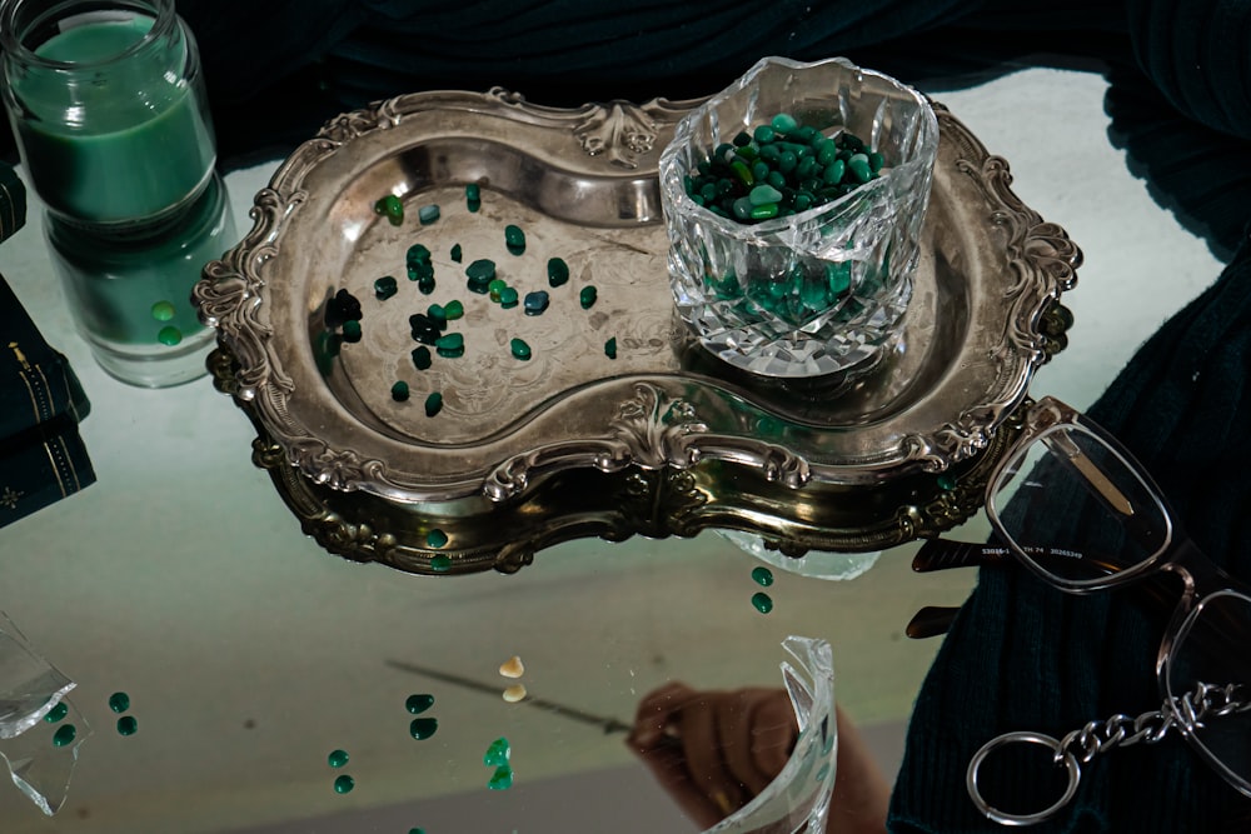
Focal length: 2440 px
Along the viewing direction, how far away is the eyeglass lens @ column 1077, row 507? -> Around 71.1 cm.
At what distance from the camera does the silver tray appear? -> 71.3 cm, roughly.
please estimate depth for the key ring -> The camera is 65.6 cm from the key ring.
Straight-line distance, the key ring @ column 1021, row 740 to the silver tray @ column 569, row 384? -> Best guess: 16.6 cm.
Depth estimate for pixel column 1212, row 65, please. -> Maybe 77.2 cm.
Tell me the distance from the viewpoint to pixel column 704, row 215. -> Its depth is about 67.3 cm.
